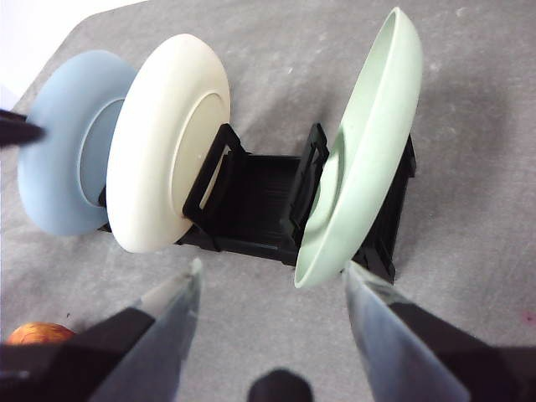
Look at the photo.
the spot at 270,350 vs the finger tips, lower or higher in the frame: Lower
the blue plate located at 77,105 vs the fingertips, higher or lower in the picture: Higher
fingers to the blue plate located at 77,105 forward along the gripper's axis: 22.7 cm
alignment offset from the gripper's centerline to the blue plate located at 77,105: Left by 17.3 cm / up by 2.9 cm
